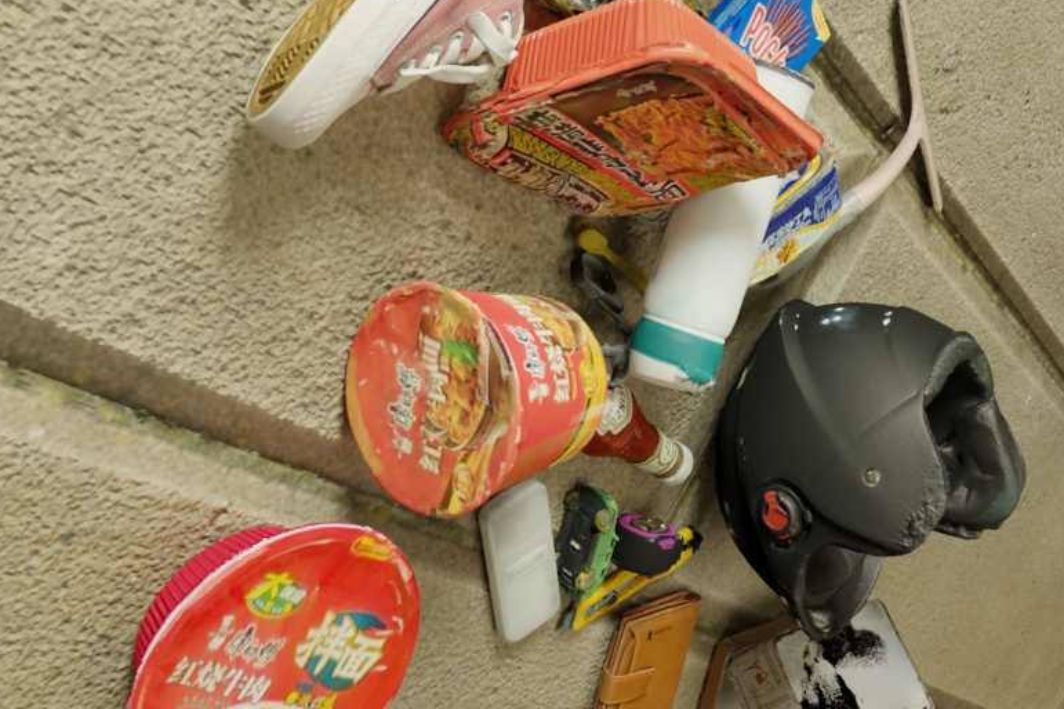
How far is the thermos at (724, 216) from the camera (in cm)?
85.4
